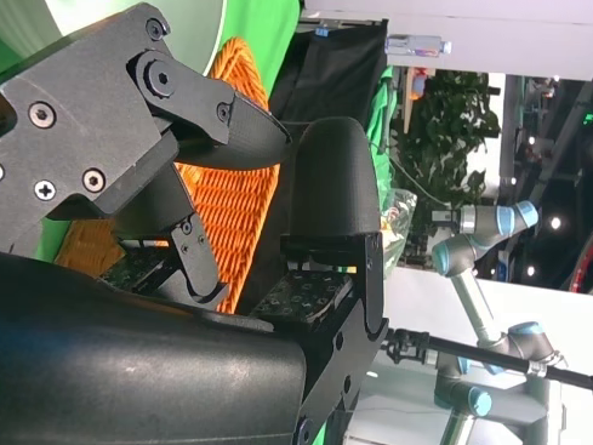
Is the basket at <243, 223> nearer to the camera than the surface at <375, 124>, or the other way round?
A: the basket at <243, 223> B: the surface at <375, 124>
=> A: the basket at <243, 223>
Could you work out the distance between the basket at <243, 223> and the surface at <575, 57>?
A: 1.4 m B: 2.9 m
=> B: 2.9 m
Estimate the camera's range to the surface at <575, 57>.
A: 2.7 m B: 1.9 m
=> A: 2.7 m
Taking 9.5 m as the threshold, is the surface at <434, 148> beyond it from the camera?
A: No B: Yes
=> A: No
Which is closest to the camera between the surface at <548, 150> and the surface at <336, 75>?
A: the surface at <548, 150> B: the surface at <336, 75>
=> B: the surface at <336, 75>
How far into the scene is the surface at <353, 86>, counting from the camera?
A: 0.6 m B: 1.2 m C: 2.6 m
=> B: 1.2 m
